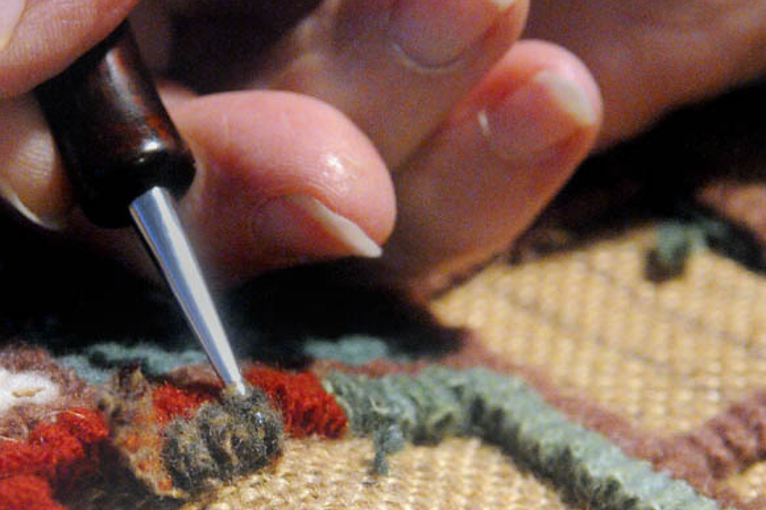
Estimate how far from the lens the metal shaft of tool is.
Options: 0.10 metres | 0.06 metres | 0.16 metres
0.16 metres
